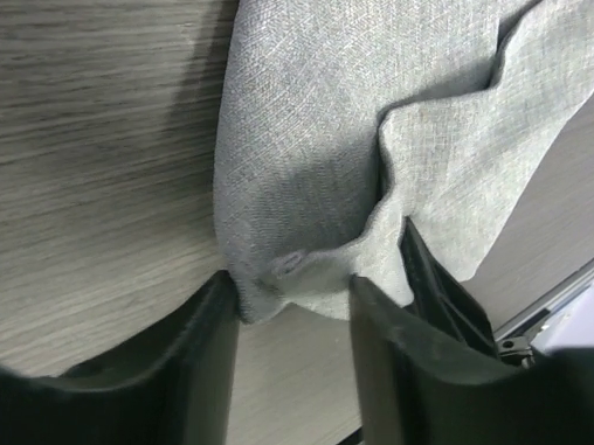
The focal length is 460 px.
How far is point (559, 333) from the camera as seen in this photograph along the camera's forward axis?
0.846 metres

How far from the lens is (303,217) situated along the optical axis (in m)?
0.169

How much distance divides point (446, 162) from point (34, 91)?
16.4 centimetres

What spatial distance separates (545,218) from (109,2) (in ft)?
1.422

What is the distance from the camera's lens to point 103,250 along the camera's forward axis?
0.145 metres

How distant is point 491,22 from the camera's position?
18.9 centimetres

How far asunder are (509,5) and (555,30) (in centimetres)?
3.8

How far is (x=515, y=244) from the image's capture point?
41.7 centimetres

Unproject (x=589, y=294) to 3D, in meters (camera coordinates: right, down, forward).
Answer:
(0.523, 0.129, 0.805)

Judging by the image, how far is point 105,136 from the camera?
0.124m

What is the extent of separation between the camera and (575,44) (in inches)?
8.68

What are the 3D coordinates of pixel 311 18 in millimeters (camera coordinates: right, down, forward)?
(4, -61, 137)

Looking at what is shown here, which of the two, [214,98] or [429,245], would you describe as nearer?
[214,98]

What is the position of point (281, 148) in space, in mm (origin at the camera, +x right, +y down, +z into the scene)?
(-5, -24, 150)

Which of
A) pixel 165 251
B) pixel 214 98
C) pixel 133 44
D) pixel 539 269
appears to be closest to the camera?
pixel 133 44

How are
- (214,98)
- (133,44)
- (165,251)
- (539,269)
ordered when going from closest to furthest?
1. (133,44)
2. (214,98)
3. (165,251)
4. (539,269)

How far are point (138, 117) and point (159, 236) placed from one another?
0.044 metres

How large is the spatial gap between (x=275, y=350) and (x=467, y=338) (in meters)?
0.100

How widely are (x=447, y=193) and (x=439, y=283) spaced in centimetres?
4.6

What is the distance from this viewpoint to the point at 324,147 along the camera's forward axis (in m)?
0.162

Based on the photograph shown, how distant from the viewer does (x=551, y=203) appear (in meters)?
0.417

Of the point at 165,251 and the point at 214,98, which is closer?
the point at 214,98

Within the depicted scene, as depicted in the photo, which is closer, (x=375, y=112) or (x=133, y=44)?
(x=133, y=44)
